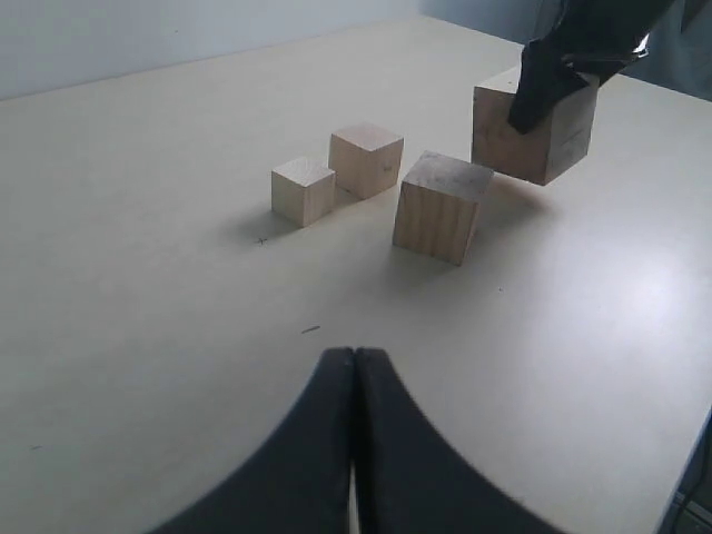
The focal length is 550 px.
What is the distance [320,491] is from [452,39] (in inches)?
35.21

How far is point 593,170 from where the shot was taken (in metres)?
0.551

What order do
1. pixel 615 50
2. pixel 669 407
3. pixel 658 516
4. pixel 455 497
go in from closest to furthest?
pixel 455 497 → pixel 658 516 → pixel 669 407 → pixel 615 50

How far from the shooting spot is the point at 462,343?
1.136ft

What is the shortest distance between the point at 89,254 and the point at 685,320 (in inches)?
16.41

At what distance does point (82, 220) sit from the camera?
41.7 cm

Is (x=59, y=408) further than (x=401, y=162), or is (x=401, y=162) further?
(x=401, y=162)

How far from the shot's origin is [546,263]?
421mm

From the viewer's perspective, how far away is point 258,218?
1.435ft

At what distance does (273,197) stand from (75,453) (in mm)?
232

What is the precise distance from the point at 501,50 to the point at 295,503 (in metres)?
0.877

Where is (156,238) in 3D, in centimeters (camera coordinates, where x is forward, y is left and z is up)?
(40.7, 14.6, 0.3)

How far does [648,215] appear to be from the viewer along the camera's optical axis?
491 millimetres

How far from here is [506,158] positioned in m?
0.477

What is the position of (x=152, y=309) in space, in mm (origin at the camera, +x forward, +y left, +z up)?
(348, 127, -43)

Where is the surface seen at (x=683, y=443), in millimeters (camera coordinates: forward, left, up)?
(301, -180, -109)

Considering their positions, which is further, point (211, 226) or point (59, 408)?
point (211, 226)

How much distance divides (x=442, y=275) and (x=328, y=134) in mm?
238

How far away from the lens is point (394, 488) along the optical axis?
0.221 ft

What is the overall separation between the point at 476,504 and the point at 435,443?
0.016 metres

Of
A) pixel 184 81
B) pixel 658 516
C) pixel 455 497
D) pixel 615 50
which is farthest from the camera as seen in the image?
pixel 184 81

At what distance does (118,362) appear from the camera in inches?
12.34

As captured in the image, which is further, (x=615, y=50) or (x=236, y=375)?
(x=615, y=50)
